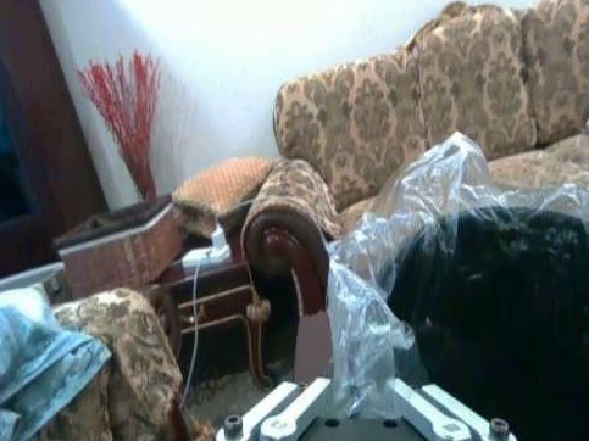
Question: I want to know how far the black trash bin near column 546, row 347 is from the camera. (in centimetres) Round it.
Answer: Somewhere near 27 centimetres.

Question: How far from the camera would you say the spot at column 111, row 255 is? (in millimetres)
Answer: Depth: 1782 millimetres.

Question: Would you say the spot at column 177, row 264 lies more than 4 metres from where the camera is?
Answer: no

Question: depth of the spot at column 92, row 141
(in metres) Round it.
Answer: Maybe 2.52 metres.

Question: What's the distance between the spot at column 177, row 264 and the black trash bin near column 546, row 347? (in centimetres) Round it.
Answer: It's about 174 centimetres.

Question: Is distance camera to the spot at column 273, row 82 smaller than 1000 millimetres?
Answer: no

